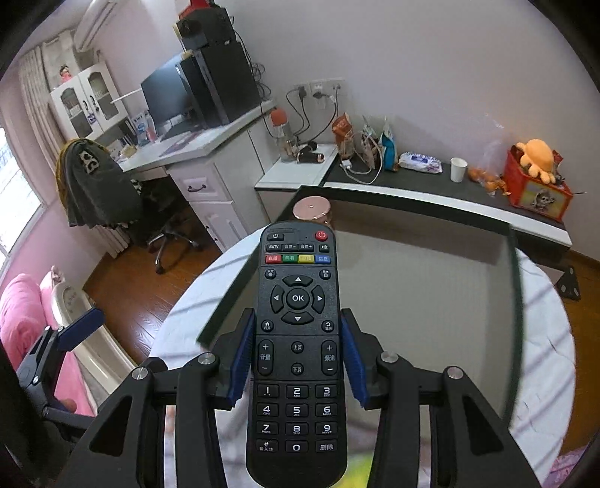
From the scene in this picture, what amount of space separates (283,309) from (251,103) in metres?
1.07

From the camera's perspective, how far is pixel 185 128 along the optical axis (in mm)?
1030

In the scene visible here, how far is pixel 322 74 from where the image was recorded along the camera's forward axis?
784 mm

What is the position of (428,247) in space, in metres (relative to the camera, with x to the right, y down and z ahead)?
(0.164, -0.012, 0.253)

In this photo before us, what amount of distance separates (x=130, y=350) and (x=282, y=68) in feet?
5.80

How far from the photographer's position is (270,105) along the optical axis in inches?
37.16

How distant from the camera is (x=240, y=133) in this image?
841 millimetres

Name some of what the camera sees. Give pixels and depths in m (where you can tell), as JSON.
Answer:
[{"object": "open box", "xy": [514, 300]}, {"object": "remote control", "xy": [298, 338], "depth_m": 0.107}, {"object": "copper-lidded jar", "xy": [312, 210], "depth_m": 0.265}]

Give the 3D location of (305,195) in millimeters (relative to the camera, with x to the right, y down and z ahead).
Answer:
(13, -81, 296)

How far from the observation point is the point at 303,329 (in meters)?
0.11

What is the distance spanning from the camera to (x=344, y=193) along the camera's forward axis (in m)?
0.27

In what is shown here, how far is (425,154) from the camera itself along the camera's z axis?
871 mm

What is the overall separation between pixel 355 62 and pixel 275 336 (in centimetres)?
104.9

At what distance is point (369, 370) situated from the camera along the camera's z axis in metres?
0.07

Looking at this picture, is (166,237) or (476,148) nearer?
(476,148)

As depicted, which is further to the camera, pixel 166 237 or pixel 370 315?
pixel 166 237

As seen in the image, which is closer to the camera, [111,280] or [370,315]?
[370,315]

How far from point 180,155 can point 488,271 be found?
97.2 centimetres
